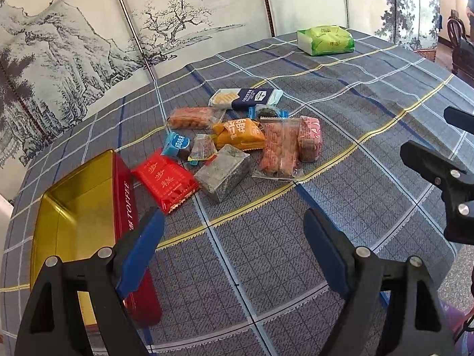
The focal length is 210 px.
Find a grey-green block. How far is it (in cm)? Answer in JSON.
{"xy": [224, 175], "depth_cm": 22.2}
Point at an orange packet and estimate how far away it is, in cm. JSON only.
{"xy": [239, 134], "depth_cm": 26.0}
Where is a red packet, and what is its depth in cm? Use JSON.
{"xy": [165, 180], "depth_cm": 25.4}
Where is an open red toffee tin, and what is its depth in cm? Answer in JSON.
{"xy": [126, 195], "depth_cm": 23.4}
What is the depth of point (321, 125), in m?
0.278
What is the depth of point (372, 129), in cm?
24.8
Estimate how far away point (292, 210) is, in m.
0.202
